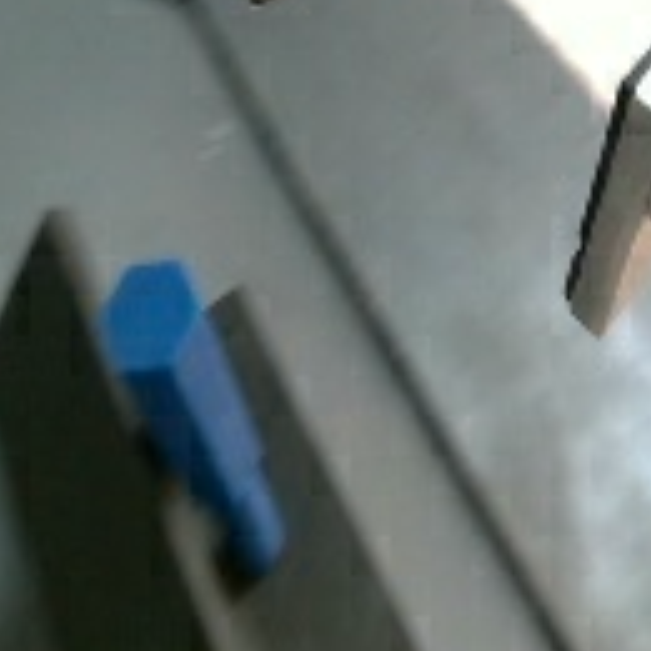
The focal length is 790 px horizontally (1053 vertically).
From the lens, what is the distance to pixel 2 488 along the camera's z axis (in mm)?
221

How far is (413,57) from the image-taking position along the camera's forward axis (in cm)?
51.1

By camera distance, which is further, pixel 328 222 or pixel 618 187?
pixel 328 222

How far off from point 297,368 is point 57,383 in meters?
0.16

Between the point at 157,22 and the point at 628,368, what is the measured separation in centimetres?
32.5

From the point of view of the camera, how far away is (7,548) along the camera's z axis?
0.693 feet

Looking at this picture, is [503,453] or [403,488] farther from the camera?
[503,453]

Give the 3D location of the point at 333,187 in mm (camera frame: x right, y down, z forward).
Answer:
(5, -63, 476)

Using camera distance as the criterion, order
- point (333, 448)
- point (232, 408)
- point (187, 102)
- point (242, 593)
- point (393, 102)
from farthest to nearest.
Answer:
point (393, 102)
point (187, 102)
point (333, 448)
point (242, 593)
point (232, 408)

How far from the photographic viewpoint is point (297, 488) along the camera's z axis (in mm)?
254

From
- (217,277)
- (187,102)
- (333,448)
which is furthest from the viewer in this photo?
(187,102)

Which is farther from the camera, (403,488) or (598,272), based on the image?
(403,488)

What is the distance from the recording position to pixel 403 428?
0.39 meters

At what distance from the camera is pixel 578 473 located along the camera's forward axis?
15.33 inches

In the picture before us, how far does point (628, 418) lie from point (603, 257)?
0.31 meters

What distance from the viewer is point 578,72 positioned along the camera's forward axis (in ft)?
1.62

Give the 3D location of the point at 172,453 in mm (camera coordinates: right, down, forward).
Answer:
(-35, 22, 186)

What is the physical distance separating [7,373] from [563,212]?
329mm

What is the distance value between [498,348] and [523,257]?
48mm

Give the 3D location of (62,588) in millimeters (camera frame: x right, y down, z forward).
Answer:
(-65, 49, 204)

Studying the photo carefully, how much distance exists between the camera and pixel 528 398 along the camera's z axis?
408 millimetres

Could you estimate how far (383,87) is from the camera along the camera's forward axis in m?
0.50

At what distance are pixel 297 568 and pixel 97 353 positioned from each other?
3.27 inches
